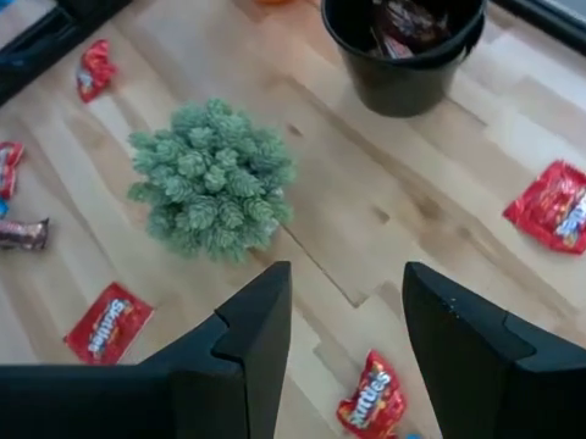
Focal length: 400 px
Would a small move of the gripper to the camera's right take it farther from the candy at pixel (551,212)?
(1) yes
(2) no
2
Would you be wrong to say the black bucket at pixel (402,85) is in neither the centre nor the left of the picture?
(1) yes
(2) no
2
To push the candy at pixel (551,212) away from the gripper, which side of it should your hand go on, right or left, as seen from the camera?
(1) right
(2) left
2
Which border of the image, right or left, is farther from the black bucket at pixel (402,85)?
(1) right
(2) left
2
